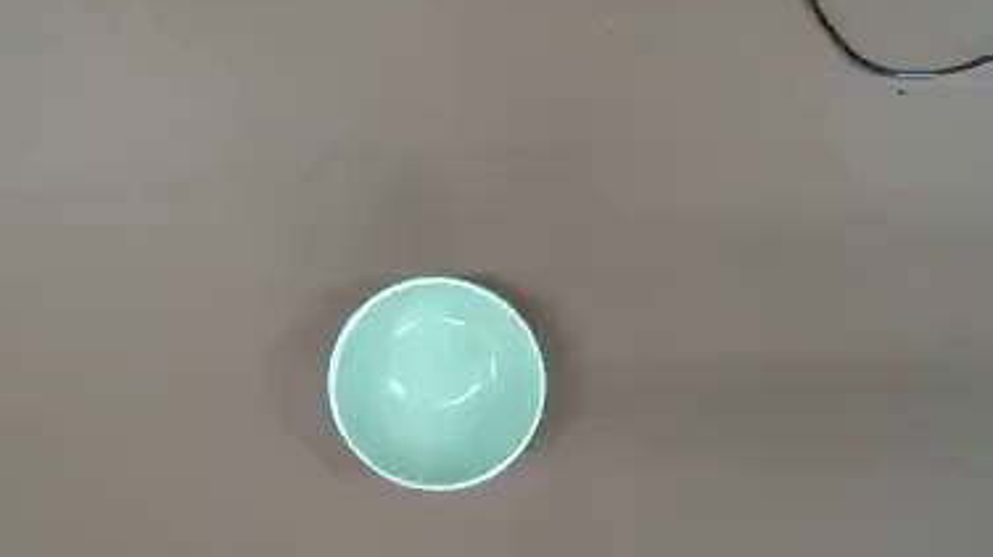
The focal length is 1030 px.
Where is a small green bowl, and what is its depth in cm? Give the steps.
Location: (437, 384)
Opposite edges: (328, 385), (547, 385)
Size in pixels = 547 - 328 = 219 px
Actual size ~ 12.5 cm
Depth = focal length * actual size / size in pixels = 1030 * 12.5 / 219 = 58.8 cm
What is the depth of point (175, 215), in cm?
62.2
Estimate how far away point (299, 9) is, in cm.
60.5
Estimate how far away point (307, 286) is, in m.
0.623
